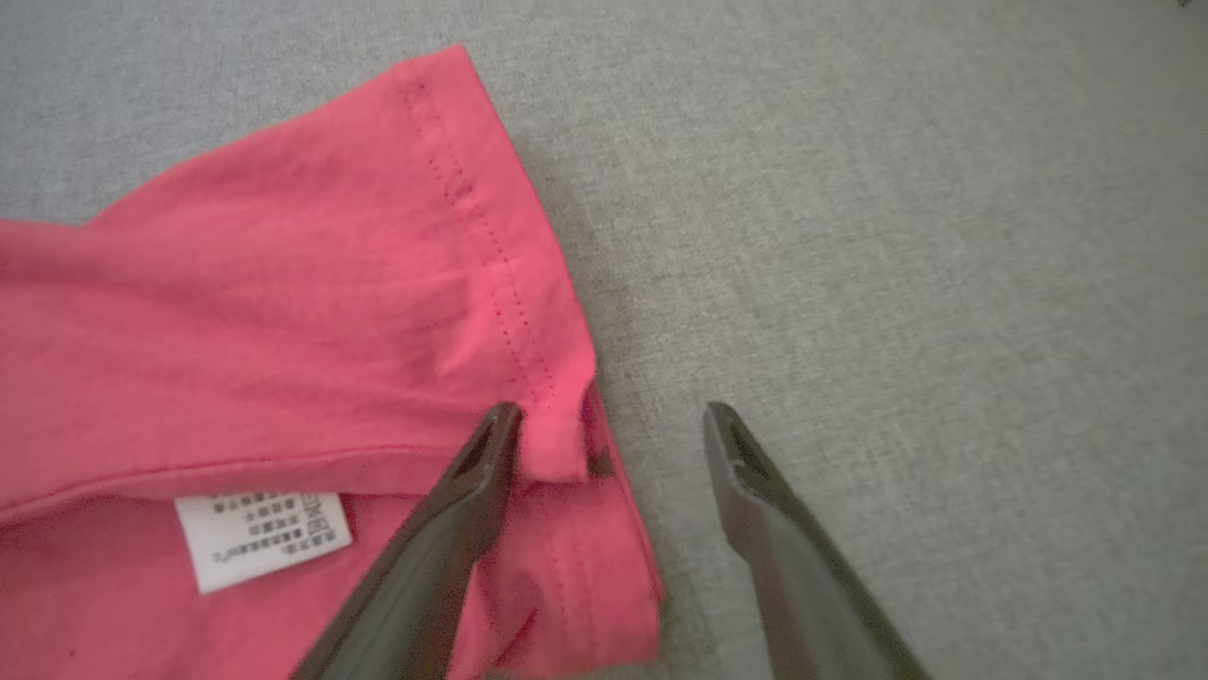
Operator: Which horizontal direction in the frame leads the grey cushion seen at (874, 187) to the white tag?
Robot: left
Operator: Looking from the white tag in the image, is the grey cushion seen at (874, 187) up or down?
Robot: up
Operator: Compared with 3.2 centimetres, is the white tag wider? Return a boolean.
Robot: False
